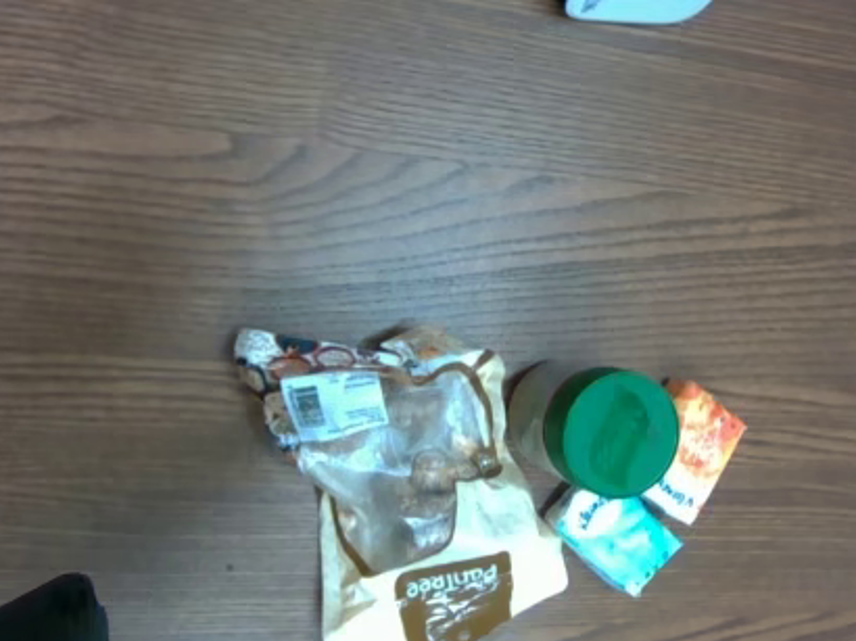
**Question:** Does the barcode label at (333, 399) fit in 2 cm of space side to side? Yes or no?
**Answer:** No.

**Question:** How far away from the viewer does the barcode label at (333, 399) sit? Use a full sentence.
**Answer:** The barcode label at (333, 399) sits 34.6 cm from the camera.

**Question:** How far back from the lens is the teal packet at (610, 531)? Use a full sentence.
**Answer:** The estimated depth of the teal packet at (610, 531) from the camera is 40.6 cm.

